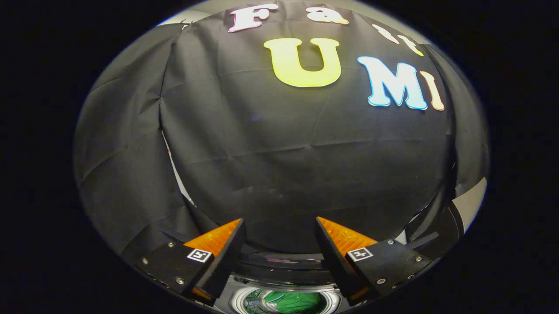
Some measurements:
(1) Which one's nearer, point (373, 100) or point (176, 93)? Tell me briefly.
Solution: Point (176, 93).
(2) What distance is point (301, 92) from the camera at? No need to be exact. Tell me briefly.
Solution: About 50 cm.
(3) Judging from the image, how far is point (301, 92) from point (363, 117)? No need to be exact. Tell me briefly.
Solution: Estimated: 28 cm.
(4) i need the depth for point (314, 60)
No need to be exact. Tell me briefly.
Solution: Maybe 44 cm.
